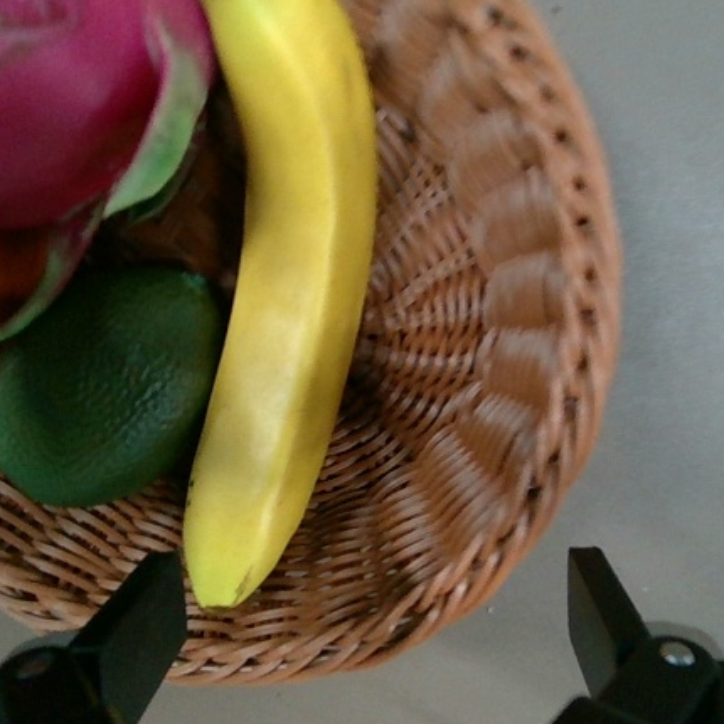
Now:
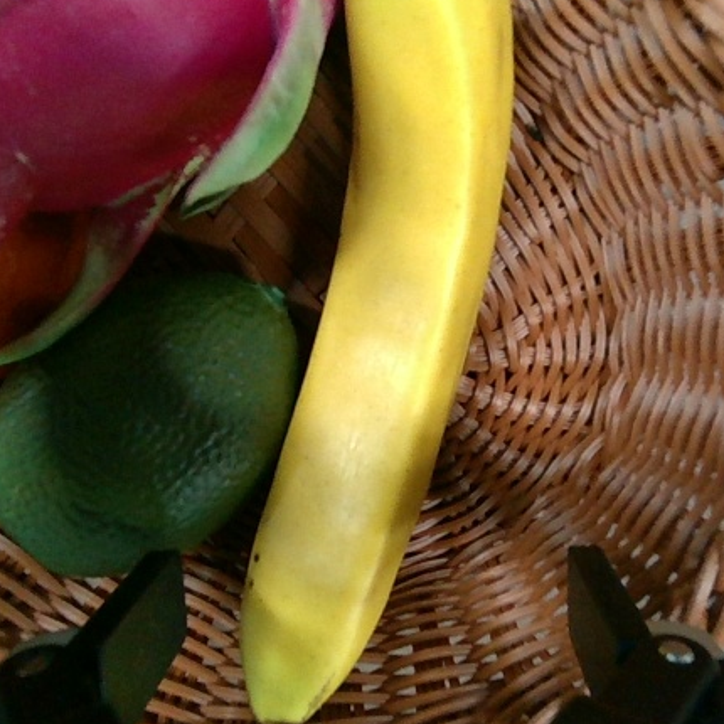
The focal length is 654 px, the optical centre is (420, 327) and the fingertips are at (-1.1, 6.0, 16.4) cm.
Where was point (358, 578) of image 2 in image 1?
[267, 493]
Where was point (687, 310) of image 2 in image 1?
[521, 275]
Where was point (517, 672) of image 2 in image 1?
[406, 563]
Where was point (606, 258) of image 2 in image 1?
[475, 235]
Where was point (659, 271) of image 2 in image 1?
[504, 245]
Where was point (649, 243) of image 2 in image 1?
[496, 221]
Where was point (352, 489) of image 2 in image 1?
[259, 426]
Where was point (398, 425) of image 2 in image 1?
[292, 375]
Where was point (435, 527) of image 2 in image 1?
[354, 465]
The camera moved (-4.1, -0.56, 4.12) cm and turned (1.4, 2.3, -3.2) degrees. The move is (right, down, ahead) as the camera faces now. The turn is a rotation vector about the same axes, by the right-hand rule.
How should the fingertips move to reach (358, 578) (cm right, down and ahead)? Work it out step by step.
In image 1: (267, 493)
Lens distortion: small
Without the rotation = (267, 493) rotated by (-1.4, -2.3, 3.2) degrees = (228, 502)
Shift in x = 228 - 358 = -130 px
Pixels from centre = 228 - 420 = -192 px
Depth = (focal length * move right - pixels from centre * move ahead) / shift = (654 * (-4.1) - (-192) * 4.12) / (-130) = (-2681.4 - (-791.04)) / (-130) = -1890.36 / (-130) = 14.5 cm
Right of the camera = (x - centre x) * depth / focal length = (358 - 420) * 14.5 / 654 = -1.4 cm
Down from the camera = (y - centre y) * depth / focal length = (578 - 327) * 14.5 / 654 = 5.6 cm
Offset = (right, down, depth) - fingertips = (-1.4, 5.6, 14.5) - (-1.1, 6.0, 16.4) = (-0.3, -0.4, -1.9) cm
Is that point where the fingertips would close? yes
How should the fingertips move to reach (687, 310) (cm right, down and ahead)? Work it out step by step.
In image 1: (521, 275)
Lens distortion: small
Without the rotation = (521, 275) rotated by (-1.4, -2.3, 3.2) degrees = (496, 296)
Shift in x = 496 - 687 = -191 px
Pixels from centre = 496 - 420 = 76 px
Depth = (focal length * move right - pixels from centre * move ahead) / shift = (654 * (-4.1) - 76 * 4.12) / (-191) = (-2681.4 - 313.12) / (-191) = -2994.52 / (-191) = 15.7 cm
Right of the camera = (x - centre x) * depth / focal length = (687 - 420) * 15.7 / 654 = 6.4 cm
Down from the camera = (y - centre y) * depth / focal length = (310 - 327) * 15.7 / 654 = -0.4 cm
Offset = (right, down, depth) - fingertips = (6.4, -0.4, 15.7) - (-1.1, 6.0, 16.4) = (7.5, -6.4, -0.7) cm
Is that point where the fingertips would close? no
